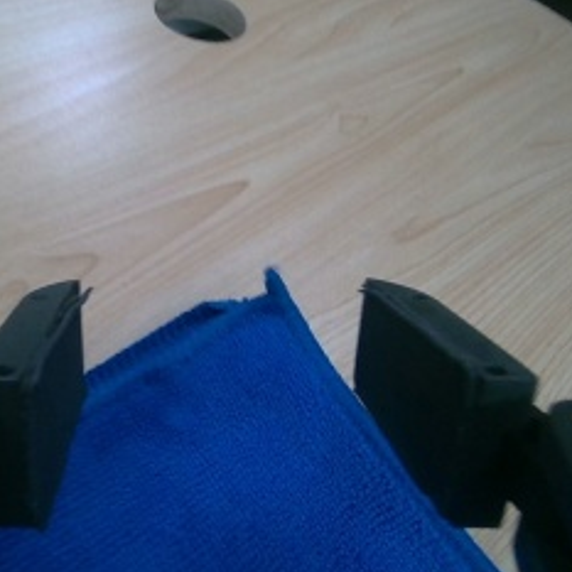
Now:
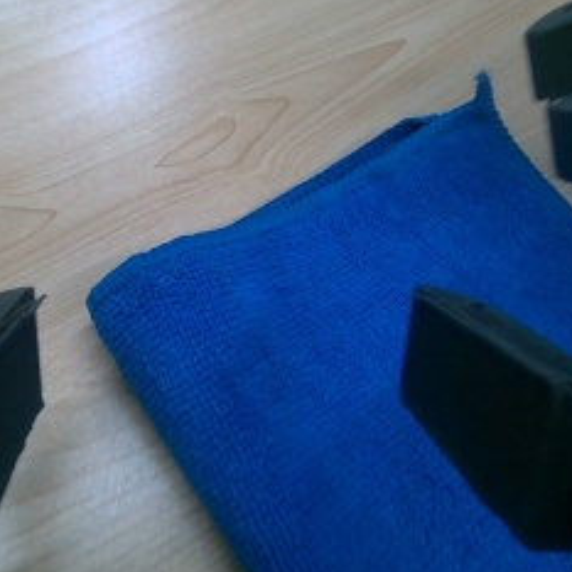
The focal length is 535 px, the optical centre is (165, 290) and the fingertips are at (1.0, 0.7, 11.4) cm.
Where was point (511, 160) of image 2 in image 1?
[311, 358]
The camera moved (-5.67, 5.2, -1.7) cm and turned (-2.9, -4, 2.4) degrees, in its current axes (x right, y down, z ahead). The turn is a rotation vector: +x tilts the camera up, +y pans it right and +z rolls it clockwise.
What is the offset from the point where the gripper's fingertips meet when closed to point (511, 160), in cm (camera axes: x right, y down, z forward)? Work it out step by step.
Same point in image 1: (311, 358)
Lens distortion: small
With the camera's turn undone = (311, 358) rotated by (2.9, 4, -2.4) degrees = (353, 325)
Shift in y = 325 - 160 = 165 px
Pixels from centre = 325 - 290 = 35 px
Depth = (focal length · move down - pixels from centre · move ahead) / shift = (535 · 5.2 - 35 · (-1.7)) / 165 = (2782 - (-59.5)) / 165 = 2841.5 / 165 = 17.2 cm
Right of the camera ≈ 11.3 cm
Down from the camera ≈ -4.2 cm
Offset = (right, down, depth) - fingertips = (11.3, -4.2, 17.2) - (1.0, 0.7, 11.4) = (10.3, -4.9, 5.8) cm
Between the fingers? no
